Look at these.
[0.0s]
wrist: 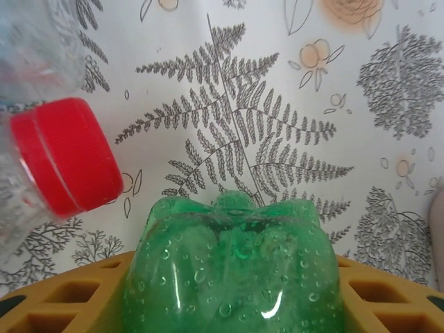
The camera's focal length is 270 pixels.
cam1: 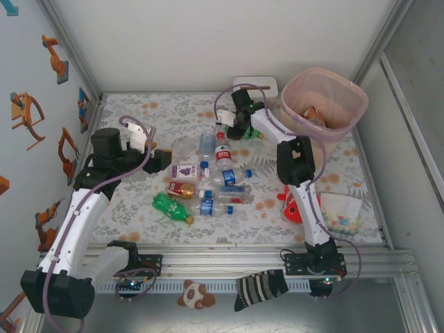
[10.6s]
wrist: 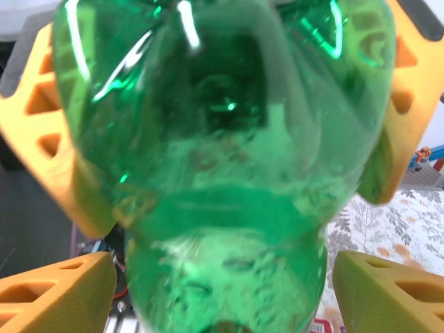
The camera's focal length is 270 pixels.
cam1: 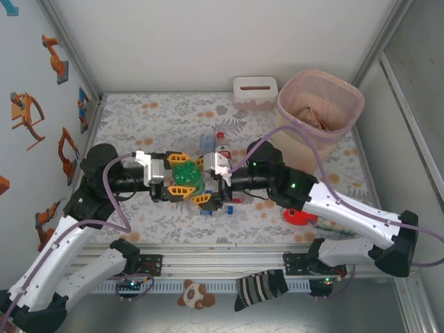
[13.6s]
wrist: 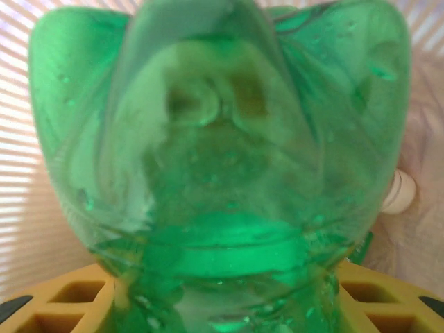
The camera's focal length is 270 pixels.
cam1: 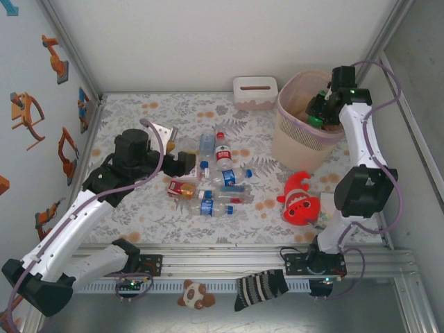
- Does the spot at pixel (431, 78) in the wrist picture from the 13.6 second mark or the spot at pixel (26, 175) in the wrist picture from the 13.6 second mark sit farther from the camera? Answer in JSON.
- {"result": "spot at pixel (26, 175) in the wrist picture from the 13.6 second mark"}
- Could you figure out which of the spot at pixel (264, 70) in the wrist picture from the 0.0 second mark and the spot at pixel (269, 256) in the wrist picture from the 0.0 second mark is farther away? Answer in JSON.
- {"result": "spot at pixel (264, 70) in the wrist picture from the 0.0 second mark"}
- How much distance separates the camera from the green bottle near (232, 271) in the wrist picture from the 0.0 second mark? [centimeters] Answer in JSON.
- {"result_cm": 6.3}
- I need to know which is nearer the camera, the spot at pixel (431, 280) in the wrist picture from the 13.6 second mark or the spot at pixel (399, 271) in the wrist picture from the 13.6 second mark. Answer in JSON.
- {"result": "spot at pixel (431, 280) in the wrist picture from the 13.6 second mark"}
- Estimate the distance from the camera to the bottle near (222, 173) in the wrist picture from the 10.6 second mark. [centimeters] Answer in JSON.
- {"result_cm": 5.5}
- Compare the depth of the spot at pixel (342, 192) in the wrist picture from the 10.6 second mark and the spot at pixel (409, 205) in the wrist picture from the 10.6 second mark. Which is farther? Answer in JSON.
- {"result": "spot at pixel (409, 205) in the wrist picture from the 10.6 second mark"}
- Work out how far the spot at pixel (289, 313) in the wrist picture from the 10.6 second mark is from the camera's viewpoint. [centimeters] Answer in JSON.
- {"result_cm": 7.3}
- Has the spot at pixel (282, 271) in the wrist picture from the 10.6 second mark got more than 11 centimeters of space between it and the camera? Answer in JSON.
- {"result": false}
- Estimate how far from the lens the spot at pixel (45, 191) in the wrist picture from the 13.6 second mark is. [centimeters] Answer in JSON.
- {"result_cm": 15.1}
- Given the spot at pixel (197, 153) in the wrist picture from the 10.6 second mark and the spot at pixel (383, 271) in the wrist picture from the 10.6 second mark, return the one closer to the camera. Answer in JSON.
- {"result": "spot at pixel (197, 153) in the wrist picture from the 10.6 second mark"}
